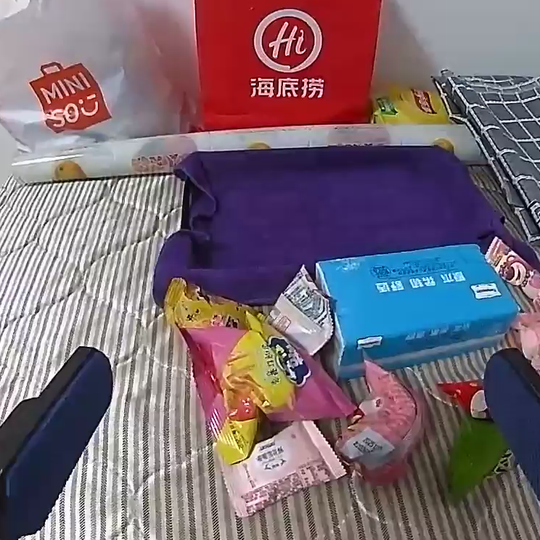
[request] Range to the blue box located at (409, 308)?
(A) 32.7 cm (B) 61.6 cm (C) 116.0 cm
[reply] (A) 32.7 cm
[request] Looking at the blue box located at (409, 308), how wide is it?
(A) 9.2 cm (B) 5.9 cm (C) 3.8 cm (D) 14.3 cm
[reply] (A) 9.2 cm
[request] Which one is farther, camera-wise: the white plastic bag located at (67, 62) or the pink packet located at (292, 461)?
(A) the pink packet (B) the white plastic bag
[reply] (B) the white plastic bag
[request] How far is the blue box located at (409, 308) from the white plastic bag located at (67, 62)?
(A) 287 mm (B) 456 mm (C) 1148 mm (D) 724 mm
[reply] (B) 456 mm
